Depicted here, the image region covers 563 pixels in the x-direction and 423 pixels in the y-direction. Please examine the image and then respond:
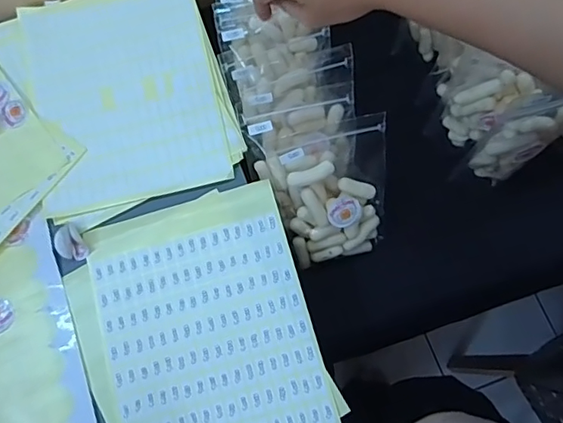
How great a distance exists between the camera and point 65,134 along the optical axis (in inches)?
17.96

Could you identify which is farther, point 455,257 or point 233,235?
point 455,257

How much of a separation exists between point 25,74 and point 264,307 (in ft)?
1.01

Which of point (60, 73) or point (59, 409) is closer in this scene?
point (59, 409)

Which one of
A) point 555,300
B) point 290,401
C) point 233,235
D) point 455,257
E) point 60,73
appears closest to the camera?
point 290,401

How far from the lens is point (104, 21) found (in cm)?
49.0

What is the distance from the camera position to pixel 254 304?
1.355 ft

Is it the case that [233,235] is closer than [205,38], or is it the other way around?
[233,235]

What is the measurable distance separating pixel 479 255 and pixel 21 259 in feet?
1.43

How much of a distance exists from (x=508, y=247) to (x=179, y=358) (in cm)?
34.7

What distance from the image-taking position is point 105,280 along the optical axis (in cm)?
42.1

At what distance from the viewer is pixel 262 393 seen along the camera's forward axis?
391 millimetres

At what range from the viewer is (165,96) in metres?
0.47

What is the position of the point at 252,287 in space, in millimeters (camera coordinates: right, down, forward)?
(-24, 62, 417)

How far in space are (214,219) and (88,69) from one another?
0.19m

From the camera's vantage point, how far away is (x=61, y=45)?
1.577ft

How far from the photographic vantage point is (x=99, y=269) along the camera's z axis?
0.42m

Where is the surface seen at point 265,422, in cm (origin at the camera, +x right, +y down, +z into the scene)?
(-1.2, 15.9, 38.4)

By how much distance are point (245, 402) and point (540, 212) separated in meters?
0.34

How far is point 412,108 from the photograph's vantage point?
1.770 ft

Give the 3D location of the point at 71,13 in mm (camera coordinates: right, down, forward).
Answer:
(-201, -189, 490)

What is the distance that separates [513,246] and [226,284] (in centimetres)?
30.3

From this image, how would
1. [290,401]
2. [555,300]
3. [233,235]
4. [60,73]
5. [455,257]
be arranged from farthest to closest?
[555,300], [455,257], [60,73], [233,235], [290,401]
